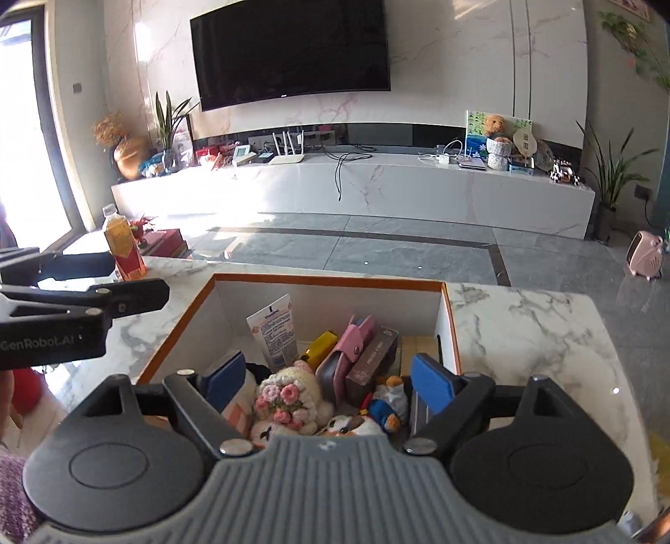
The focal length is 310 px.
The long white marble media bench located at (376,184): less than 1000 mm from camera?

No

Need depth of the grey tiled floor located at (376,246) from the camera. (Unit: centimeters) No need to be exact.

About 154 cm

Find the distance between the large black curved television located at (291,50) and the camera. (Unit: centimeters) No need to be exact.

About 141 cm

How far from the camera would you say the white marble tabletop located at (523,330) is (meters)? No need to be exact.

About 0.43 m

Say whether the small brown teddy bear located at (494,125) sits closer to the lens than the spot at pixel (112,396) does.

No

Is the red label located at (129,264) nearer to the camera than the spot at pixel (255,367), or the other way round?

The spot at pixel (255,367)

